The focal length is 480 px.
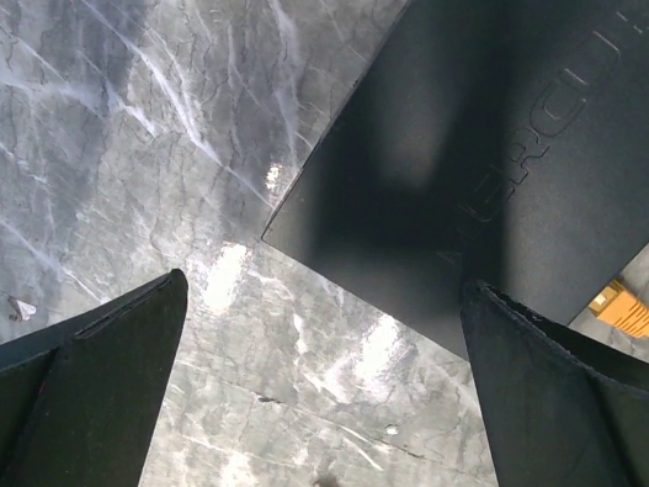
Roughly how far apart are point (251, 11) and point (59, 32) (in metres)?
0.06

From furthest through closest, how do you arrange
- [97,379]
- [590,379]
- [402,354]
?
1. [402,354]
2. [97,379]
3. [590,379]

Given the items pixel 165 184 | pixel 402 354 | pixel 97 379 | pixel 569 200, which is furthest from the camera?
pixel 402 354

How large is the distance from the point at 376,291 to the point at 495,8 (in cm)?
8.7

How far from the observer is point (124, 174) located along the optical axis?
172 mm

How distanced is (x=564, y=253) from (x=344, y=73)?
89mm

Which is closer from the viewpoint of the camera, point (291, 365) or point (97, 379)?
point (97, 379)

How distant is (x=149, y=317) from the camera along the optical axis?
12.5 cm

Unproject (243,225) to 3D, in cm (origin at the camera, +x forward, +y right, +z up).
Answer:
(17.6, -2.9, 0.7)

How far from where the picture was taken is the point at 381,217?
14.3cm

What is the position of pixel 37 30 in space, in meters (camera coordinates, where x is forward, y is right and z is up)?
(0.155, -0.092, 0.069)

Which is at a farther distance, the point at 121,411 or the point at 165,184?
the point at 165,184

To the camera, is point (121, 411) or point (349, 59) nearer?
point (121, 411)

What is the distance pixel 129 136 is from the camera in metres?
0.17

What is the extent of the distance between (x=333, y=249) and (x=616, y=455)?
0.10 m

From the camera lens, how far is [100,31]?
0.503 feet

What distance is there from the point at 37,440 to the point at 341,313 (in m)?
0.12

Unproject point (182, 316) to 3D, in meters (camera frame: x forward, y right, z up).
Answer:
(0.151, -0.044, -0.022)

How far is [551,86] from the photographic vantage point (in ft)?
0.41

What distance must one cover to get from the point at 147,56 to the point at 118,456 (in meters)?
0.12

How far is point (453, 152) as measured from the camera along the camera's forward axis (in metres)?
0.13

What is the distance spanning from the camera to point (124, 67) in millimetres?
157

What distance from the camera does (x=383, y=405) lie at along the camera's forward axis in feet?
0.67
